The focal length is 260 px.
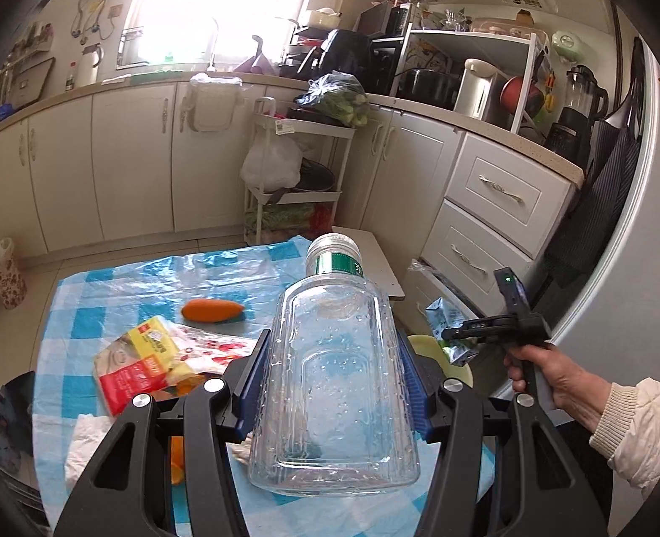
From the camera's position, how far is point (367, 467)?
64 mm

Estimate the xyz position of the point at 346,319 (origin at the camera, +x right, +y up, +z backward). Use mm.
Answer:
(7, -21, -107)

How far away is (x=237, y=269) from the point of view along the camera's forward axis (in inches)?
15.56

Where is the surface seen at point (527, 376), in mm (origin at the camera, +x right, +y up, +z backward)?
(259, -141, -247)

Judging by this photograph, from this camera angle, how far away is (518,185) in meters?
0.50

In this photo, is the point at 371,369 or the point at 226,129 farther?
the point at 226,129

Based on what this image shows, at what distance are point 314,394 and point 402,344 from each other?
0.146ft

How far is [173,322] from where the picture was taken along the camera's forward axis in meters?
0.29

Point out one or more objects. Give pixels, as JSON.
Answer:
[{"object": "clear empty plastic bottle", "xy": [333, 392]}, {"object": "carton", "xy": [440, 317]}, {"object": "checked table", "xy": [101, 299]}, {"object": "wire trolley", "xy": [291, 172]}]

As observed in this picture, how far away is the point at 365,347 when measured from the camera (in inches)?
3.90

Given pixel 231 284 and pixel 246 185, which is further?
pixel 246 185

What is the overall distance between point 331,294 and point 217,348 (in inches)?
8.61

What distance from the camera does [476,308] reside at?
0.67 meters

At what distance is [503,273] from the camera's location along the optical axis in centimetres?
32.7

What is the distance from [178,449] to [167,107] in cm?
106.2

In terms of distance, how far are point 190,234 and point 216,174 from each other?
0.32m

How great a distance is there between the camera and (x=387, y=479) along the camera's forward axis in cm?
6.0

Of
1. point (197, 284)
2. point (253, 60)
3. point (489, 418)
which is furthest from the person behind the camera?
point (253, 60)
